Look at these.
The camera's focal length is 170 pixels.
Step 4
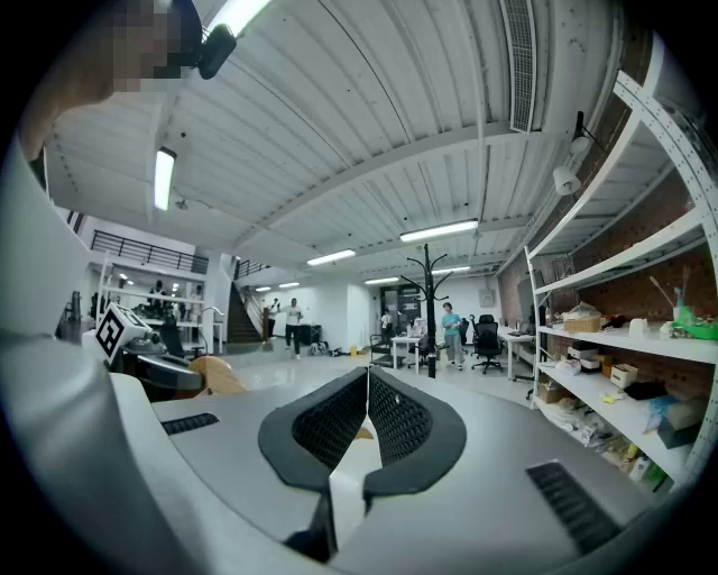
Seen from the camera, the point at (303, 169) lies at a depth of 1.7 m.
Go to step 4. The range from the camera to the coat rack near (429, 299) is 1.1 m.
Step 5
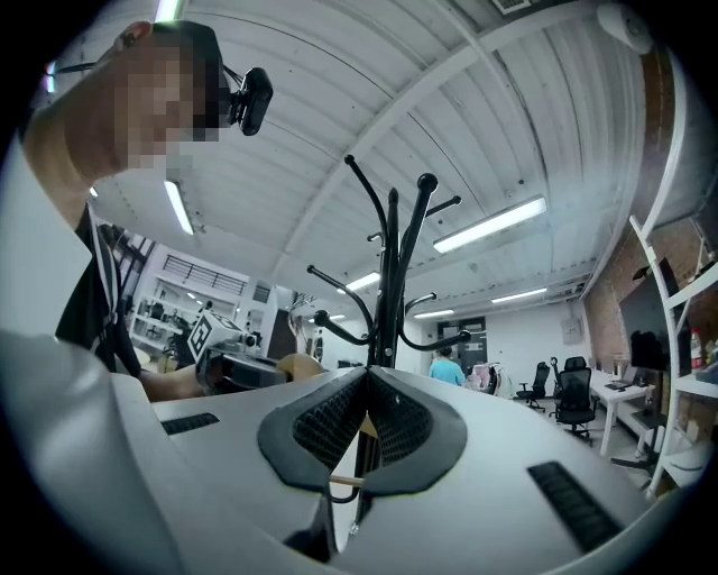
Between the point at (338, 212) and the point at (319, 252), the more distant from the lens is the point at (319, 252).
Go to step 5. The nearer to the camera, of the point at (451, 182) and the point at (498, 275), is the point at (451, 182).
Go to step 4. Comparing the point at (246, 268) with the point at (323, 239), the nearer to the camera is the point at (323, 239).
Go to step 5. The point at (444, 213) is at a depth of 1.8 m.
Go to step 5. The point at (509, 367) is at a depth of 3.7 m.
